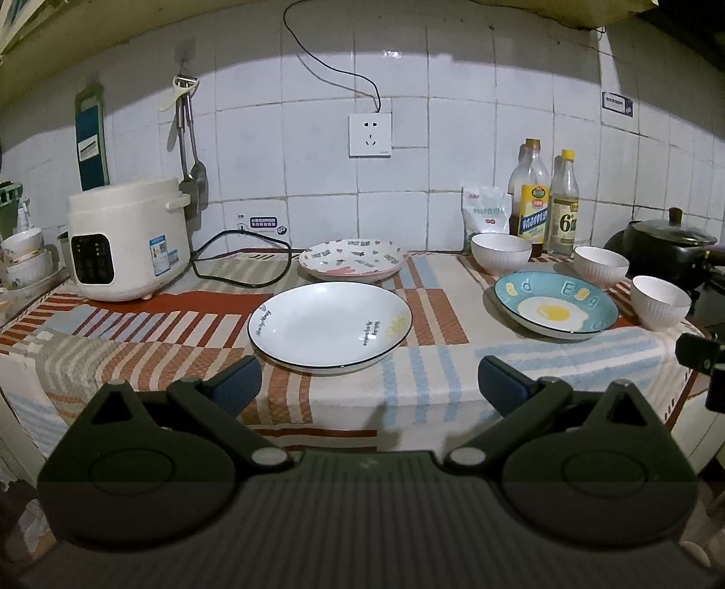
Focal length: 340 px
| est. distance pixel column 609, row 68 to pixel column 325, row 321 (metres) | 0.913 |
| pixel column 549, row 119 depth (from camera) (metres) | 0.633 |
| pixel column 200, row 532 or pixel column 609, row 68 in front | pixel column 200, row 532 |
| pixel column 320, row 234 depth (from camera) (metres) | 0.738 |
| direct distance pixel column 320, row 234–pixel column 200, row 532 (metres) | 0.718 |
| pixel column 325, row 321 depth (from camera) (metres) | 0.450 |
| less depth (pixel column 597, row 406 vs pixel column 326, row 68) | pixel column 597, row 406 |
